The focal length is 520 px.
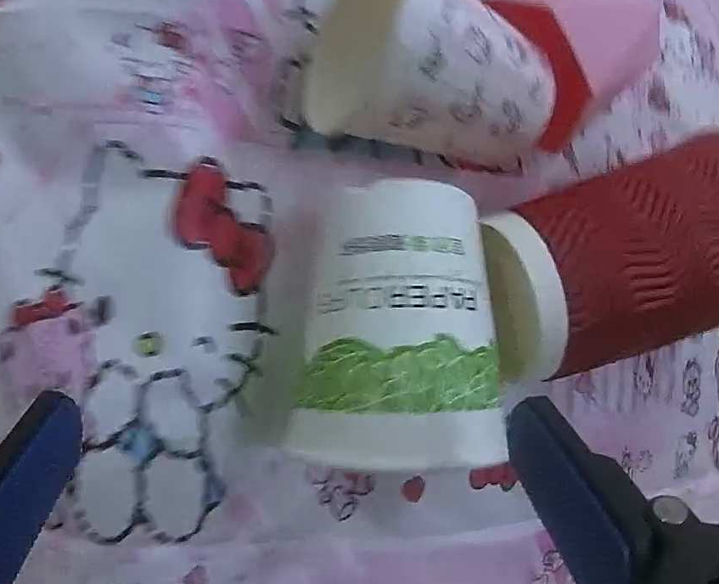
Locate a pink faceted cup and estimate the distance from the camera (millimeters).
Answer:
(588, 32), 163 millimeters

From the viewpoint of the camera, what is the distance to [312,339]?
5.95 inches

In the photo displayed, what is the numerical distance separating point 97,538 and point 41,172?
0.131 meters

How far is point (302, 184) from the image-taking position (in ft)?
0.624

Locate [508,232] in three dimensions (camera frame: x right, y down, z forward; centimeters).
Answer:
(4.6, -1.8, 15.6)

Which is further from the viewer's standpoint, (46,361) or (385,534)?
(385,534)

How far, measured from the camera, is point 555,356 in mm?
153

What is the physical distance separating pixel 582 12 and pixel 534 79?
0.136 ft

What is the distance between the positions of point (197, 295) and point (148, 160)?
0.050m

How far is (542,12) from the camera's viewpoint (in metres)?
0.159

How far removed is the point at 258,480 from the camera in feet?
0.577

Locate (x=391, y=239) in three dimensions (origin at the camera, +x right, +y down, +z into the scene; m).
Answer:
(0.009, -0.014, 0.146)

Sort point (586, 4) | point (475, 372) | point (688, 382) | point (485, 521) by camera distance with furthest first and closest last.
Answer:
1. point (688, 382)
2. point (485, 521)
3. point (586, 4)
4. point (475, 372)

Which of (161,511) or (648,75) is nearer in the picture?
(161,511)

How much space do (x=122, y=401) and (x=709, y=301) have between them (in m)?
0.204

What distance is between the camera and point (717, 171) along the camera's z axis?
15.8cm

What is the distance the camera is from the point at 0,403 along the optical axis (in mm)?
147

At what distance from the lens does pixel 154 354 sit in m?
0.162

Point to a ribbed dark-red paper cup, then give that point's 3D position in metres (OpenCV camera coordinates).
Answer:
(664, 257), at (0.100, -0.009, 0.149)
